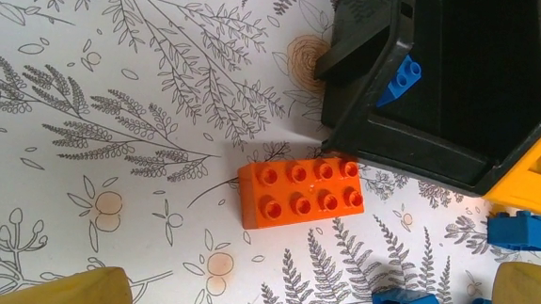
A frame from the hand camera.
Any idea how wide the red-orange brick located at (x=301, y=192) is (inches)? About 1.2 inches
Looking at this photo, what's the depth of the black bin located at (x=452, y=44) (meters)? About 0.284 meters
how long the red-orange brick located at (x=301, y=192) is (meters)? About 0.066 meters
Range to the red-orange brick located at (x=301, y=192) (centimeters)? About 18.5 centimeters
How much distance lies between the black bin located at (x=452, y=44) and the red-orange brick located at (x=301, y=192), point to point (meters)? About 0.184 meters
